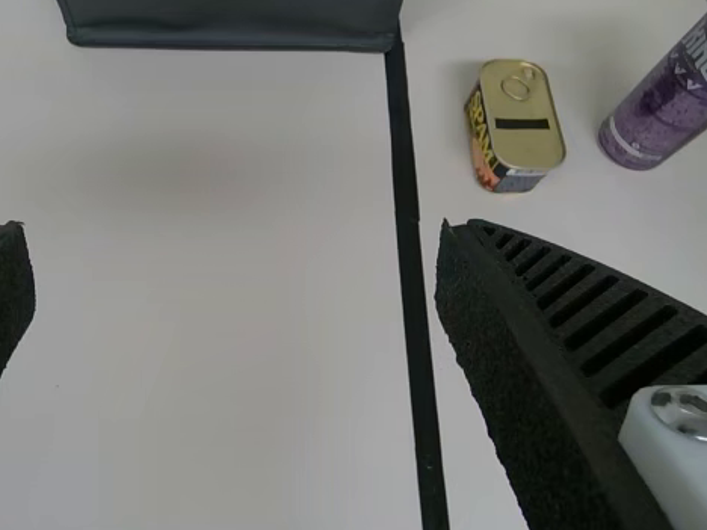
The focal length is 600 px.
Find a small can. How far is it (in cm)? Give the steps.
Location: (509, 109)
Edge pixels: (505, 60), (523, 190)
Apparent size = sqrt((523 - 505)**2 + (190 - 60)**2) = 131 px
True size ~ 10.9 cm
Distance = focal length * true size / apparent size = 600 * 10.9 / 131 = 49.9 cm
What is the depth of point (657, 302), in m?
0.081
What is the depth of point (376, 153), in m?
0.496
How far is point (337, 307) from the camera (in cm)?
43.9
